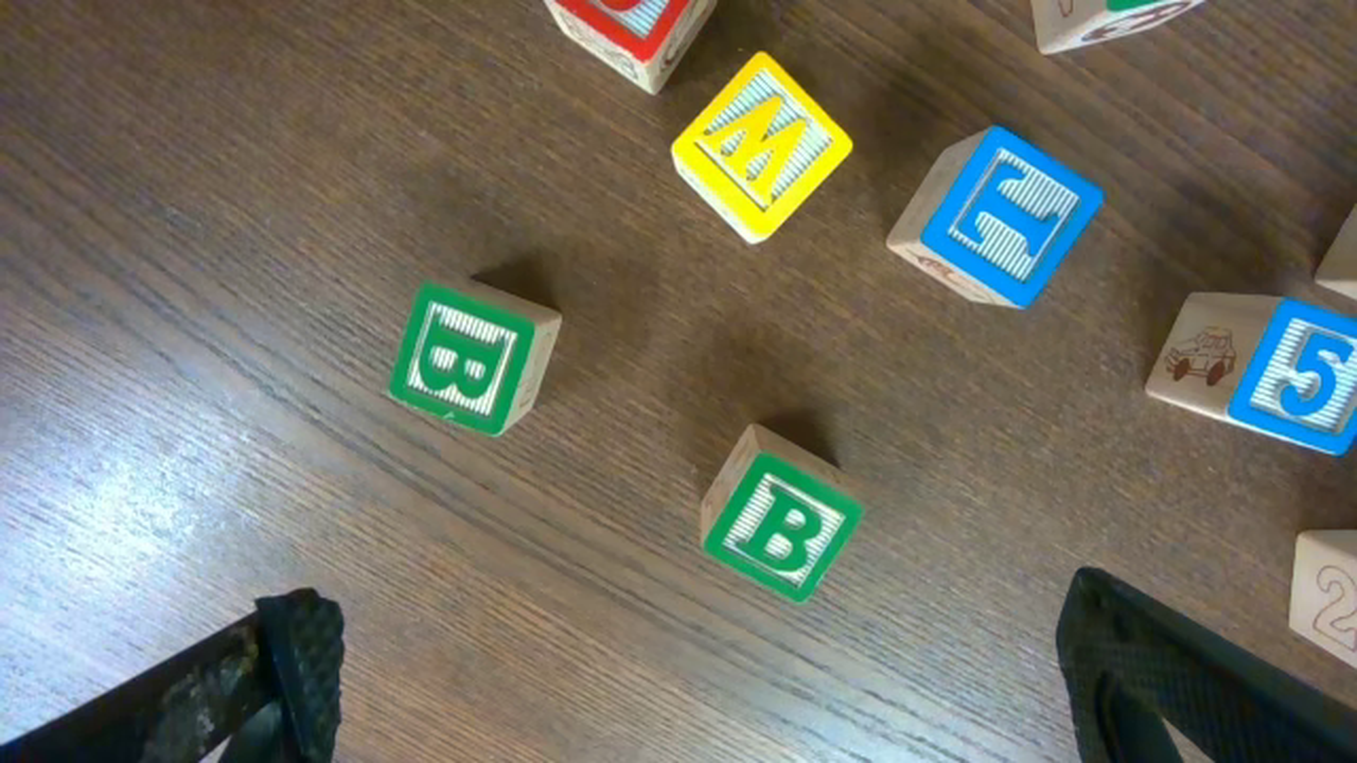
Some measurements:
- From the viewpoint of someone looking back toward the camera, is the green block at 478,342 left of the yellow-faced wooden cube at 760,147?
- No
- If I tell you to grab whichever is farther right in the image, which do you take, the yellow-faced wooden cube at 760,147 or the blue block at 1006,225?
- The blue block
- Does moving the blue block at 1006,225 a short way to the left in the image take it farther from the pale block at 1326,549?
- Yes
- Nudge the pale block at 1326,549 a little leftward in the picture: are the green block at 478,342 and the pale block at 1326,549 then closer together or further apart?
- Closer together
